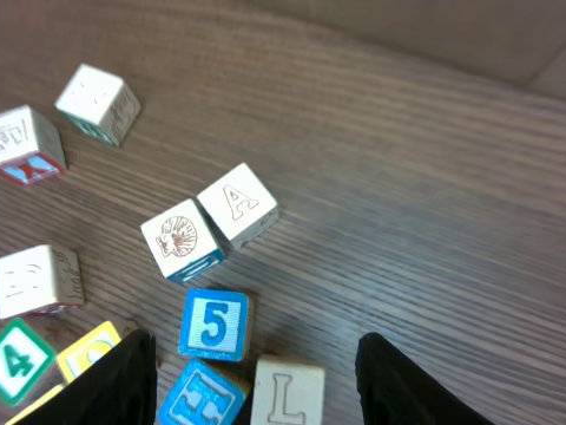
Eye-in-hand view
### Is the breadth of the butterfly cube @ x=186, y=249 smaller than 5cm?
yes

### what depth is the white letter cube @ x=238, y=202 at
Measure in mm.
Estimated at 194mm.

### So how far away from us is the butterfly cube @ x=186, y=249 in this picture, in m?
It's roughly 0.188m from the lens.

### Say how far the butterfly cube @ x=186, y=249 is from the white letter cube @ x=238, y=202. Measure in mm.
It comes to 35mm.

